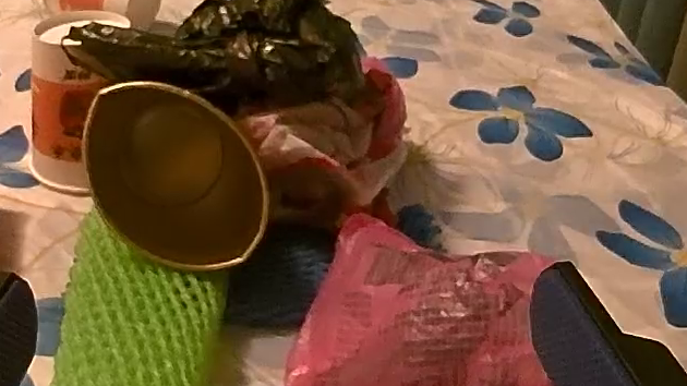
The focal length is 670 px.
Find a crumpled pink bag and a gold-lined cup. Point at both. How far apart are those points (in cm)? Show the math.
Crumpled pink bag: at (419, 377), depth ≈ 17.9 cm
Gold-lined cup: at (179, 176), depth ≈ 26.5 cm
Gap in the image plane ≈ 9.6 cm
Depth gap = 26.5 - 17.9 = 8.6 cm
Total distance = sqrt(gap in the image plane^2 + depth gap^2) = sqrt(9.6^2 + 8.6^2) = 12.9 cm
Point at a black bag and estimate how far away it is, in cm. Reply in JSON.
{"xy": [266, 39], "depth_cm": 28.1}
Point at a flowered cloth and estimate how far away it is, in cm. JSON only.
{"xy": [675, 170], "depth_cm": 39.3}
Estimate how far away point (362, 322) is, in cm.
20.2
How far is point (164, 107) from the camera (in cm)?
25.4
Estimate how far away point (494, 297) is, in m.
0.183
